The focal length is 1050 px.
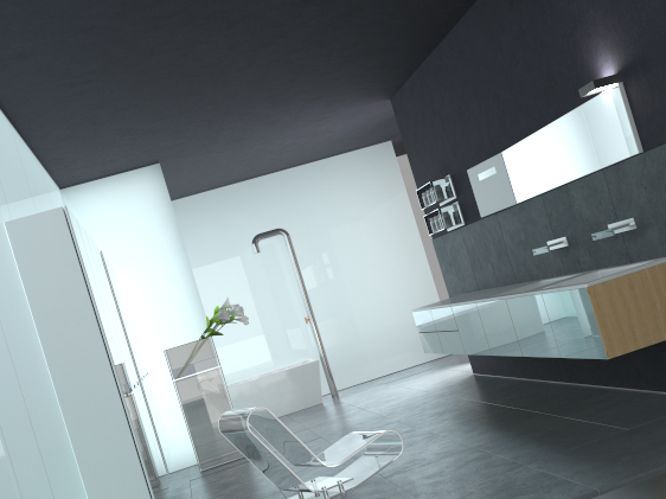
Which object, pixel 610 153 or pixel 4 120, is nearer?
pixel 610 153

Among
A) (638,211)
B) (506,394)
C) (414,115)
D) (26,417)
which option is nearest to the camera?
(26,417)

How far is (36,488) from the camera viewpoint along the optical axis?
4.94 m

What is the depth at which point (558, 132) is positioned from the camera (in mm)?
8821

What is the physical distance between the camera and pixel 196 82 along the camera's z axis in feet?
32.4

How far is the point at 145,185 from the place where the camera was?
1336 centimetres

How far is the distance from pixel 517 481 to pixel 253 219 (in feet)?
36.3

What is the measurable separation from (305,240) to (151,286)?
4.63 meters

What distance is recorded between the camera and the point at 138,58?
8.52 m

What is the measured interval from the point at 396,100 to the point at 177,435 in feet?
16.7

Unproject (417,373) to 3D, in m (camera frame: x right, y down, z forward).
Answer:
(1.31, 1.93, 16.16)

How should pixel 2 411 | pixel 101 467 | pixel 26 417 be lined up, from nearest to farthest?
pixel 2 411
pixel 26 417
pixel 101 467

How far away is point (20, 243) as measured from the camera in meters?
6.77

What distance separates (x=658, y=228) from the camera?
7.61 meters

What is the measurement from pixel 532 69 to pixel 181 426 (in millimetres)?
6622

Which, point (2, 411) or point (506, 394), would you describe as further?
point (506, 394)

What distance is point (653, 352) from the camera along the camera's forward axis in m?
8.31

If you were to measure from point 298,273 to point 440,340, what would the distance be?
5127 millimetres

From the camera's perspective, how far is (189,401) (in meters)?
12.4

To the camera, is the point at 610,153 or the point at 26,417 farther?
the point at 610,153

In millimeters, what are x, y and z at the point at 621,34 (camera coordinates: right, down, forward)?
(2040, -1515, 7396)

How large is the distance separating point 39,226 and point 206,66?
10.2ft

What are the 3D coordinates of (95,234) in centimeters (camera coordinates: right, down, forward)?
(-295, -19, 1321)
